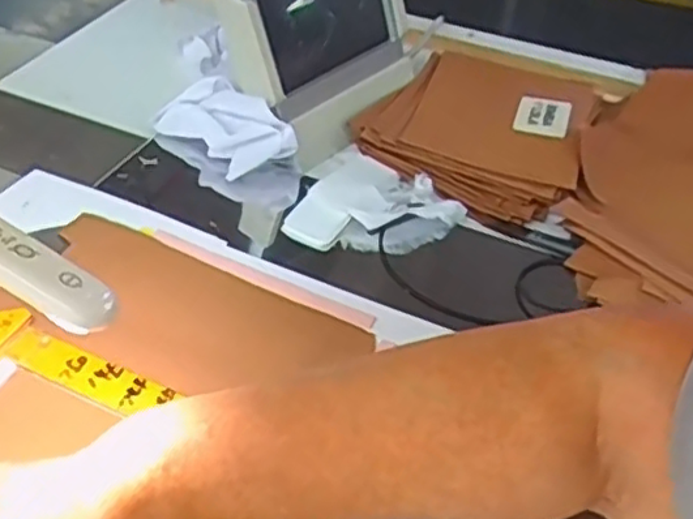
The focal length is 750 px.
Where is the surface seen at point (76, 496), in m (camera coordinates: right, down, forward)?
(-0.114, 0.100, 0.318)

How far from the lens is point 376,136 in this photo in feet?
1.940

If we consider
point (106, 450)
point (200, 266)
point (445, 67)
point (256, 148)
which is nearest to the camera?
point (106, 450)

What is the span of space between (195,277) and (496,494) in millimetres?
258

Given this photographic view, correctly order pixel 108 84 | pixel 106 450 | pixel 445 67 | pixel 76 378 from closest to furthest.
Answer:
pixel 106 450
pixel 76 378
pixel 445 67
pixel 108 84

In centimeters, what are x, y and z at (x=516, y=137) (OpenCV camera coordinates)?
(13.8, -9.9, 61.4)

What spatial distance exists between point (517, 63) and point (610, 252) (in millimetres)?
298

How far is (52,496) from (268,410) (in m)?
0.100

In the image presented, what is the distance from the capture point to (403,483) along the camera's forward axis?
1.034ft

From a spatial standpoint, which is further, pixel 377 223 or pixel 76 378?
pixel 377 223

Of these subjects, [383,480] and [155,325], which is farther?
[155,325]

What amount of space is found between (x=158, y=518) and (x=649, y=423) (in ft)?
0.660

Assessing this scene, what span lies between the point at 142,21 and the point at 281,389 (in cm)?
61.9

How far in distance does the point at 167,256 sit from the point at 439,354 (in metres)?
0.242

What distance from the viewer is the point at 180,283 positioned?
489 mm

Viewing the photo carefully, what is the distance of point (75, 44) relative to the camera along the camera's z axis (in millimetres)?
861

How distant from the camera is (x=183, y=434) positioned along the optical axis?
0.323m

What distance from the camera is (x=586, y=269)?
1.639 feet

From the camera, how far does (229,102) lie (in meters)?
0.575

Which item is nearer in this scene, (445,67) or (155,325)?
(155,325)

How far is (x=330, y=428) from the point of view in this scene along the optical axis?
1.039 ft

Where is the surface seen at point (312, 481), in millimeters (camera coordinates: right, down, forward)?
(-14, 93, 316)

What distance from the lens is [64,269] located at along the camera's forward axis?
300 mm
